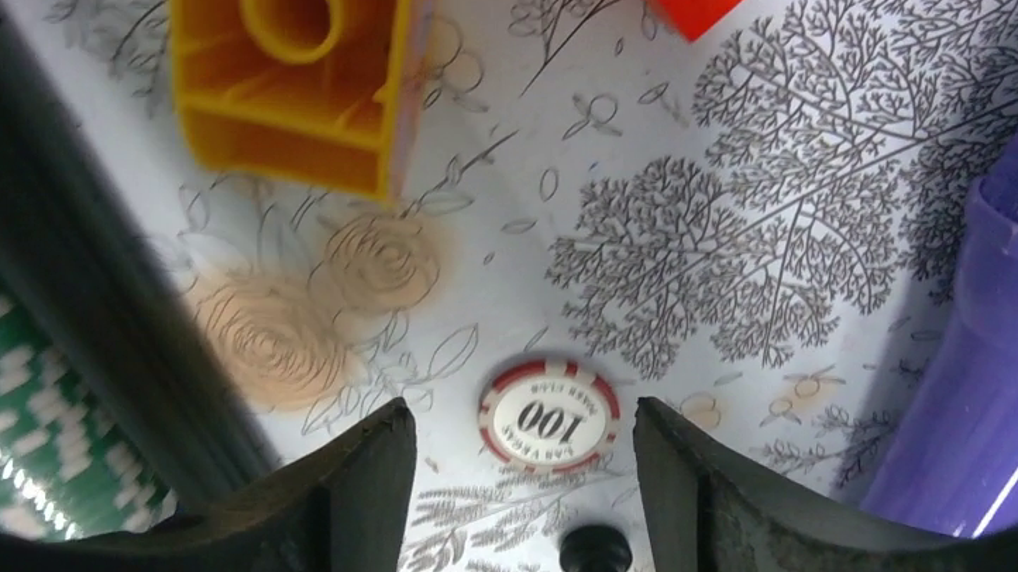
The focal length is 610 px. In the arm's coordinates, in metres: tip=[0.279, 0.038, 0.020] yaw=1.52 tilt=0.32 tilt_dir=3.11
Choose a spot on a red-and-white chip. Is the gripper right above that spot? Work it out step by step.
Red-and-white chip: pixel (549, 405)
Spot straight below the gripper: (525, 365)
Error right in the image: about 0.007 m
Error up in the image: about -0.015 m
Image right, in the arm's axes = (cos(yaw), sin(yaw)) = (cos(1.52), sin(1.52)) = (0.051, 0.999)
Image up, in the arm's axes = (-sin(yaw), cos(yaw)) = (-0.999, 0.051)
Move = error right * image right + error up * image up = 0.007 * (0.051, 0.999) + (-0.015) * (-0.999, 0.051) = (0.015, 0.006) m
Goal = tip + move = (0.279, 0.038) + (0.015, 0.006) = (0.294, 0.044) m
Distance to move = sqrt(0.015^2 + 0.006^2) = 0.016 m
Lined up (within 0.02 m)? 0.016 < 0.02, so yes
